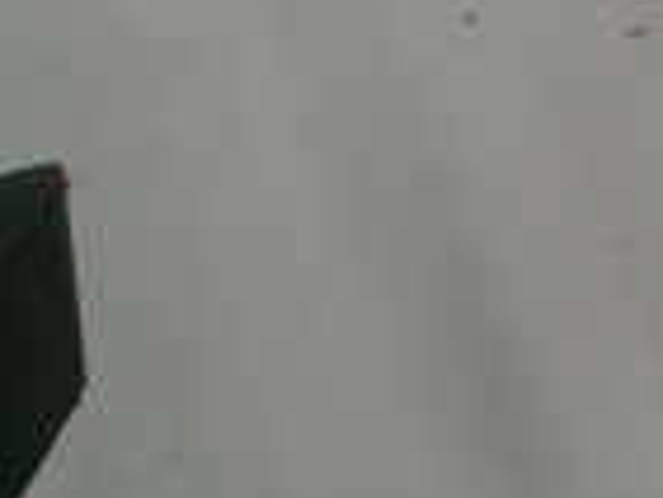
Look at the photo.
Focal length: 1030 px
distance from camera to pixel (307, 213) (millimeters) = 248
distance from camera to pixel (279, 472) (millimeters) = 246
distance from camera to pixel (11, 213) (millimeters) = 86
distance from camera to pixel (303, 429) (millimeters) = 246
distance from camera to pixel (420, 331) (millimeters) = 245
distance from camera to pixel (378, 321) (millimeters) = 246
